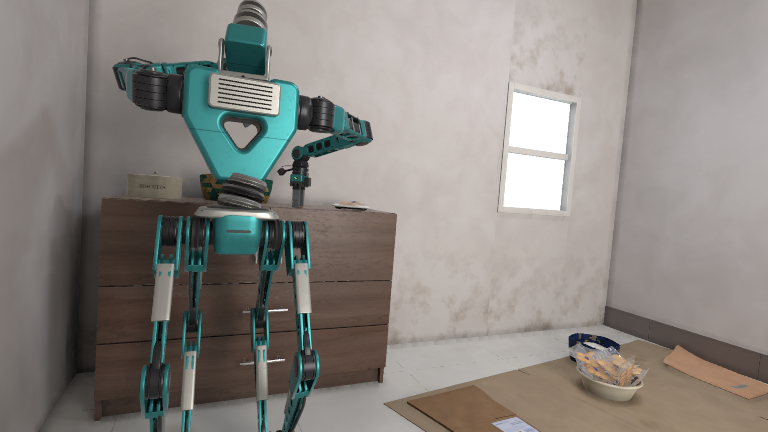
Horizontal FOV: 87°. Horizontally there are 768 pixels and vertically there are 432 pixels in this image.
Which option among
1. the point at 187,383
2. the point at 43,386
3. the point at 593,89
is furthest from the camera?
the point at 593,89

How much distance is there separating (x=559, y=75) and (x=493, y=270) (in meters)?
1.370

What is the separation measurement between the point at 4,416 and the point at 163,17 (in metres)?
1.560

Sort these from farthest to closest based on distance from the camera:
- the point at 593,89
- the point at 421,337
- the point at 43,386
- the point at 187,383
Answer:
the point at 593,89, the point at 421,337, the point at 43,386, the point at 187,383

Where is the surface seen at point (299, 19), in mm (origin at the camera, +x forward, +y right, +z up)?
(2009, -416, 968)

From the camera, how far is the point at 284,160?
2.032 m

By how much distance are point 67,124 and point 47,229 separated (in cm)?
40.4

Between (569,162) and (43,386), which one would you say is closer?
(43,386)

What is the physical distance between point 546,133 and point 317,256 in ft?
6.242

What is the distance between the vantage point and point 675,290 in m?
2.631

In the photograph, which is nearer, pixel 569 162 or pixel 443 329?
pixel 443 329

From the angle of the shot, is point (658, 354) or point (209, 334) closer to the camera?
point (209, 334)

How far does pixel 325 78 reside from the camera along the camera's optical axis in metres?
2.083

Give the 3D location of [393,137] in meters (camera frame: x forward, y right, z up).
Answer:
(2.262, 0.053, 0.435)

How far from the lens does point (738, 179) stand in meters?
2.349

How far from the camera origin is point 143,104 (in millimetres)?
1043

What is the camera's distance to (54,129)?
1.354m

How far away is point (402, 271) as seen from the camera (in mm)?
2350

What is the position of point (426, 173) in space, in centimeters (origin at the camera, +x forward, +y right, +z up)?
(236.4, 24.6, 24.6)

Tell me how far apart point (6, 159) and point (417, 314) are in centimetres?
194.0

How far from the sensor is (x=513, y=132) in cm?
265.5

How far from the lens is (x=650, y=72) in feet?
9.334

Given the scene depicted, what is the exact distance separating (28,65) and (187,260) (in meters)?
0.707
